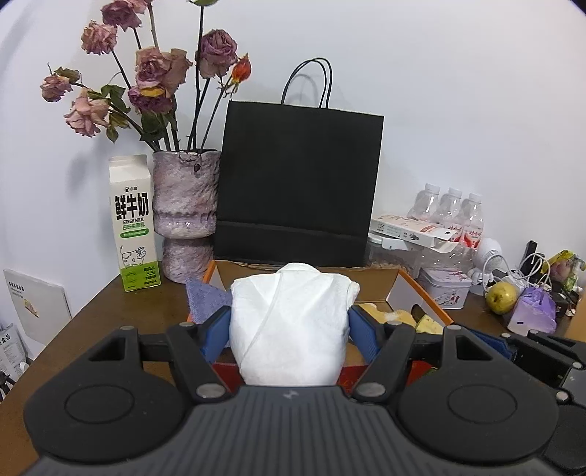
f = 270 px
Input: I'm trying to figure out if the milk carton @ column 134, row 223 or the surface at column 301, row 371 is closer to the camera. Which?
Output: the surface at column 301, row 371
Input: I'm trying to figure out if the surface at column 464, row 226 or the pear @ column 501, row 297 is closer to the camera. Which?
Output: the pear @ column 501, row 297
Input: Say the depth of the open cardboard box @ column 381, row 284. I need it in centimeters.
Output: 46.7 cm
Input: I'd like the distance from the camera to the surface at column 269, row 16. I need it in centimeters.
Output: 40.7 cm
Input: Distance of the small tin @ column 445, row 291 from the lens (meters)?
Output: 0.452 m
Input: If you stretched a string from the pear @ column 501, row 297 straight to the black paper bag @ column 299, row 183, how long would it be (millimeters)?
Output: 458 mm
